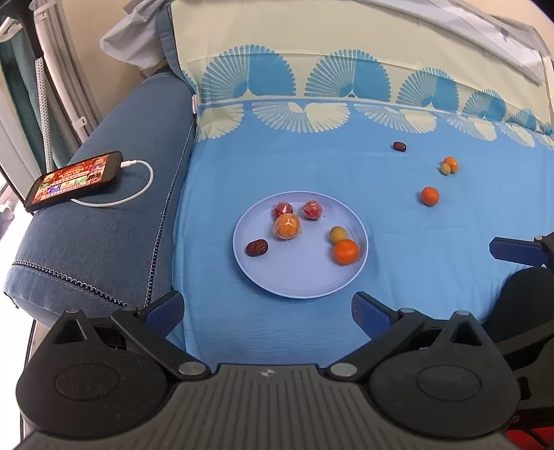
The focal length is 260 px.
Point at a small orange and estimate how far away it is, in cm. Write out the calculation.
Position in the image: (345, 250)
Endpoints: (333, 256), (358, 247)
Size in the image = √((358 − 333)² + (256 − 247)²) = 27 px
Actual size ≈ 3.8 cm
Depth = focal length × actual size ÷ size in the image = 260 × 3.8 ÷ 27 = 36.6 cm
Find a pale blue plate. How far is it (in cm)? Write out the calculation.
Position in the image: (298, 268)
Endpoints: (233, 245), (367, 245)
Size in the image = 367 − 233 = 134 px
Actual size ≈ 20.0 cm
Depth = focal length × actual size ÷ size in the image = 260 × 20.0 ÷ 134 = 38.8 cm
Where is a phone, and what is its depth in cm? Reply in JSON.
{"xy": [79, 178], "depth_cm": 27.3}
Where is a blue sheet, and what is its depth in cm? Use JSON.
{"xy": [429, 261], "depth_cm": 35.6}
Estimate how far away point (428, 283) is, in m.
0.333
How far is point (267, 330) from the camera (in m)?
0.315
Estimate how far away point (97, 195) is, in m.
0.275
